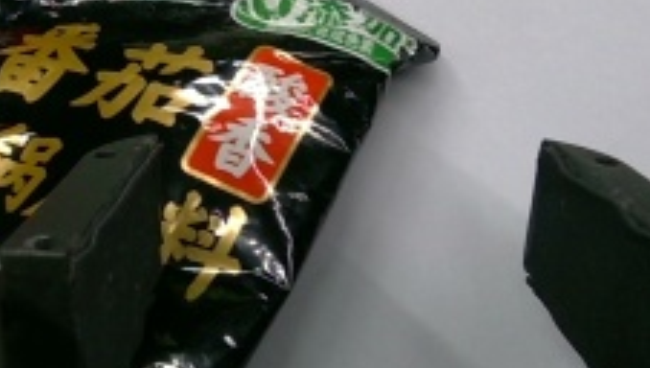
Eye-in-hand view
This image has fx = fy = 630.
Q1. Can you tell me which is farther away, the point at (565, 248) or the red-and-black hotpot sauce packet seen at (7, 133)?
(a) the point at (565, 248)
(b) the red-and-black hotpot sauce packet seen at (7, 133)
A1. (b)

